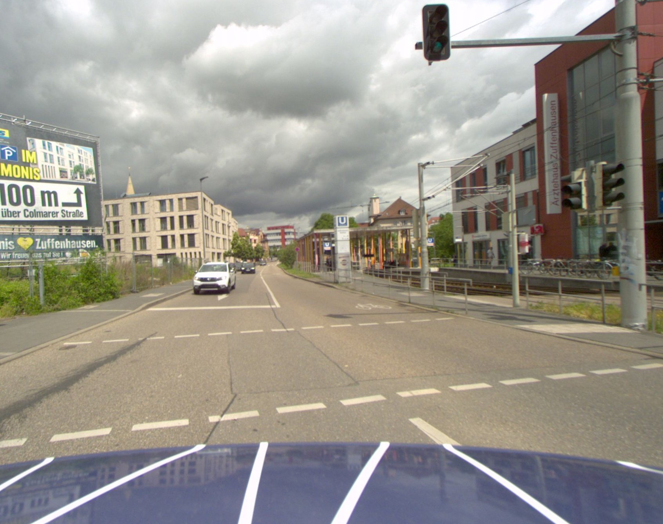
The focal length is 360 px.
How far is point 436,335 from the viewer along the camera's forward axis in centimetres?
819

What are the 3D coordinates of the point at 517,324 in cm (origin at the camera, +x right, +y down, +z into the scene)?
(420, 148, 947)

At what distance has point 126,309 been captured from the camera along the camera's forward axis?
11.1 meters

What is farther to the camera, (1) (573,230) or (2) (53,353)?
(1) (573,230)

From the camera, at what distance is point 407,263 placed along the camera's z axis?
50.6 meters

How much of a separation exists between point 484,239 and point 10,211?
41.7 metres

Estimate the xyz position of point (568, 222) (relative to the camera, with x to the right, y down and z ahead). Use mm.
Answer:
(16647, -2895, 30000)

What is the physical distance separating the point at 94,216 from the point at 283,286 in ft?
37.3

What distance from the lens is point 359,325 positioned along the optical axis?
9.34 m

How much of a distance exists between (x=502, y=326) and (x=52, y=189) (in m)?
16.6

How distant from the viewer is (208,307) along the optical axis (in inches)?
487

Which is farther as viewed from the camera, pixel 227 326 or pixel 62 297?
pixel 62 297

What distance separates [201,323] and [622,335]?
9.22 metres

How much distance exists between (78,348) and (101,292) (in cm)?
710

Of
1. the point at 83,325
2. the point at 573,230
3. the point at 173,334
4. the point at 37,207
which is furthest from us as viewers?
the point at 573,230

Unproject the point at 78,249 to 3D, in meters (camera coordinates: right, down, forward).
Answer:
(-11.30, -0.55, 14.02)

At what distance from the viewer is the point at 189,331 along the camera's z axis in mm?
8186

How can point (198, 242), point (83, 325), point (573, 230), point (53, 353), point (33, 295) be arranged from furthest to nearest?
point (198, 242)
point (573, 230)
point (33, 295)
point (83, 325)
point (53, 353)

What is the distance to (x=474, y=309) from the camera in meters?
12.1

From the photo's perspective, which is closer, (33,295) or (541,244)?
(33,295)

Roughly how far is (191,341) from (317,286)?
14676mm

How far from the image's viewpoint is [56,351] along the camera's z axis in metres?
6.05

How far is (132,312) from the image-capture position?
10.6 metres
